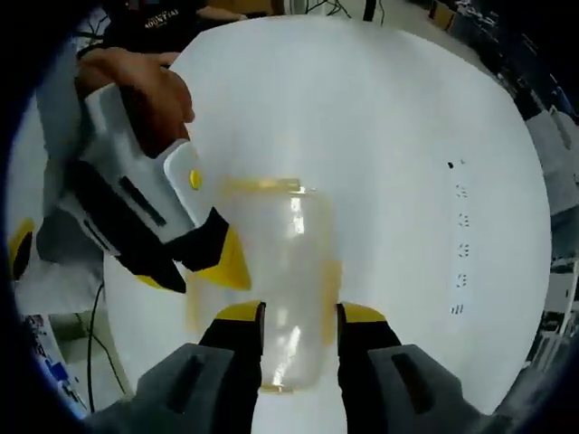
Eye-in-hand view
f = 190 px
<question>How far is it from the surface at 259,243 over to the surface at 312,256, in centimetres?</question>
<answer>6.0cm</answer>
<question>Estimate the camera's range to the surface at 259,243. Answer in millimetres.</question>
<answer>208mm</answer>
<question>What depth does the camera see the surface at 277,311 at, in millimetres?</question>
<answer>196mm</answer>
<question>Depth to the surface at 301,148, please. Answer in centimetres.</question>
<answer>22.2cm</answer>
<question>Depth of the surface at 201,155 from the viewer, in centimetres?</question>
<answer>23.0cm</answer>
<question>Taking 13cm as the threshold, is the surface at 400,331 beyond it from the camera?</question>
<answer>yes</answer>
